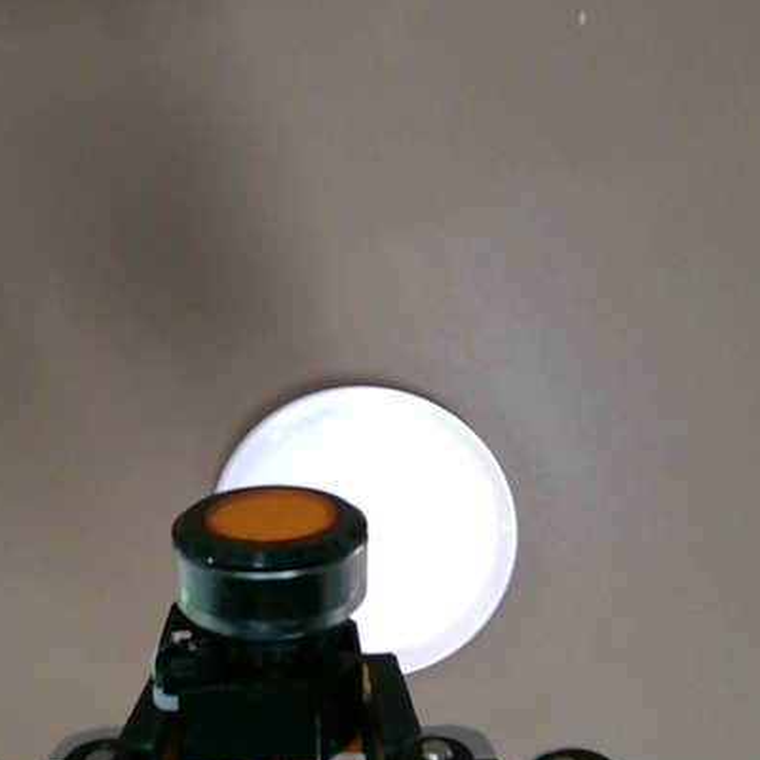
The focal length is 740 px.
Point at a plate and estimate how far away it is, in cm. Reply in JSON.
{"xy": [447, 525], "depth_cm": 45.9}
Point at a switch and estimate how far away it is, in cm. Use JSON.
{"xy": [270, 544], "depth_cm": 12.9}
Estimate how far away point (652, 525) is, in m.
0.456
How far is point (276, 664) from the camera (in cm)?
12.9
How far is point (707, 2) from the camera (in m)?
0.408
